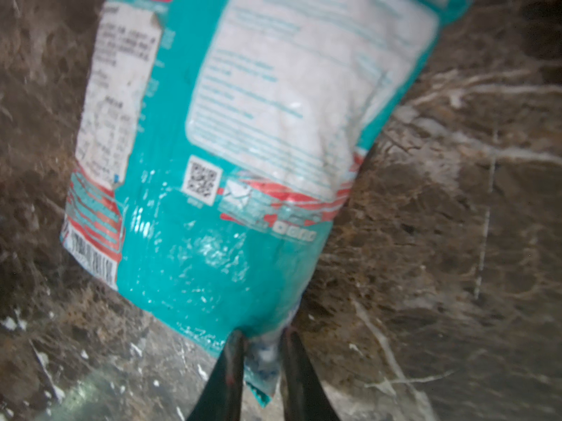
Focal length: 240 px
Need to know how much deeper the spot at pixel 412,194 is than the spot at pixel 267,259. Measure in cm. Just the number.
Answer: 2.2
Quick sanity check: the teal snack packet at pixel 236,146 more than 4 centimeters out from the camera?
Answer: Yes.
Estimate the camera's range to the spot at pixel 68,372. Measure in cm. Just the number.
Answer: 13.6
Camera-to-spot at pixel 189,156 range (cm)? Just the number.
Answer: 7.3
Compare the depth of the spot at pixel 337,46 and the spot at pixel 505,32. Which is farther?
Answer: spot at pixel 505,32
Need depth of the spot at pixel 403,222 from the camera. Measure in cm. Just the number.
Answer: 9.8
